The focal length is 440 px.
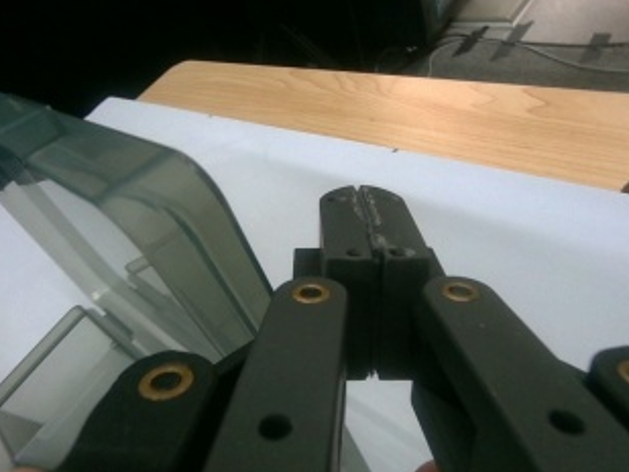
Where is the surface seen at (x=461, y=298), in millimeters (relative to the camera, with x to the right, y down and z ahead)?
(25, 10, 73)

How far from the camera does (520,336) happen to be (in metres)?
0.06

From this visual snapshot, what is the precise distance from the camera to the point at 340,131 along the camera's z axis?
0.36 meters

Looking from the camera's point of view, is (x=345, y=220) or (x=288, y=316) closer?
(x=288, y=316)

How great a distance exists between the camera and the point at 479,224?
0.24 metres

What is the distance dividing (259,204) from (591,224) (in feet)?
0.66

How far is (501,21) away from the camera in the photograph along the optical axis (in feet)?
5.11

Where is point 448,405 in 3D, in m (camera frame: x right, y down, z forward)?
(0.021, 0.027, 0.068)

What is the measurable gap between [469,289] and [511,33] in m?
1.71

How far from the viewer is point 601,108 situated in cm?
28.2

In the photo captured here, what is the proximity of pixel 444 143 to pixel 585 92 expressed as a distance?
0.326 ft

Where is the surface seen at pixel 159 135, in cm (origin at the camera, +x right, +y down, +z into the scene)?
(-14.8, -9.7, 42.9)

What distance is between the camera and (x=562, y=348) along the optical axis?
184mm

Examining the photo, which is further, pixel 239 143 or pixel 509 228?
pixel 239 143

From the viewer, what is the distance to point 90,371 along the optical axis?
21.7 centimetres

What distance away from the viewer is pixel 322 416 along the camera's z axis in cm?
5.0

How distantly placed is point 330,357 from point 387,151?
0.25 metres

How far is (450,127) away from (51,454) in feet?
1.01

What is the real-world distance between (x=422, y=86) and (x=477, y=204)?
0.16m

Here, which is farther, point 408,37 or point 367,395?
point 408,37

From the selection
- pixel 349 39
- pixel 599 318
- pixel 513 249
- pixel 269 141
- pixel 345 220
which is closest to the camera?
pixel 345 220

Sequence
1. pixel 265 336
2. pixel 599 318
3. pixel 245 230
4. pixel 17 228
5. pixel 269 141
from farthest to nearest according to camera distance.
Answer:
pixel 17 228, pixel 269 141, pixel 245 230, pixel 599 318, pixel 265 336

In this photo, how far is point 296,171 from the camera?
1.047 feet
